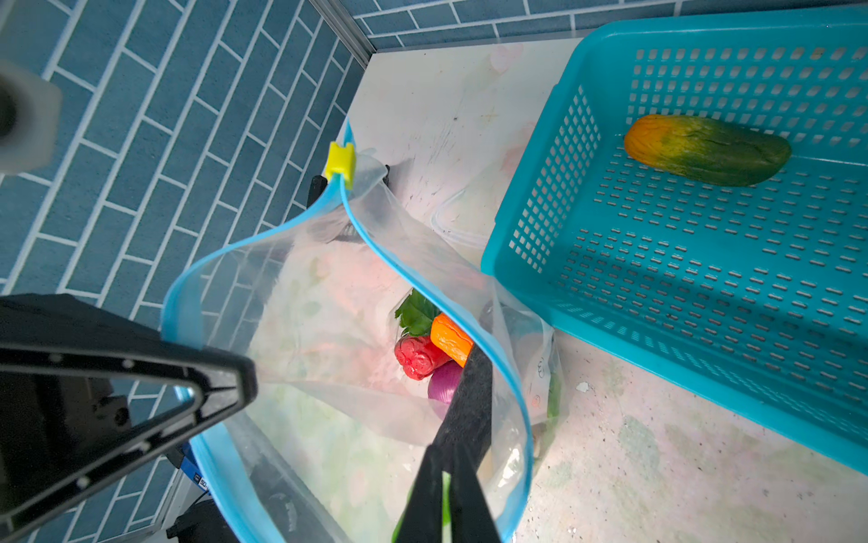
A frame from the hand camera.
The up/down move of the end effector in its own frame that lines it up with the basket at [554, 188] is three centimetres up.
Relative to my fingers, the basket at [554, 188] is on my right.
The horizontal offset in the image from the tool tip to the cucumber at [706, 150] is twenty-four centimetres to the right.
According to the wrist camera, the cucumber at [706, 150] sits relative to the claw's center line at seven centimetres up.
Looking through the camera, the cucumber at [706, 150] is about twenty-eight centimetres away.
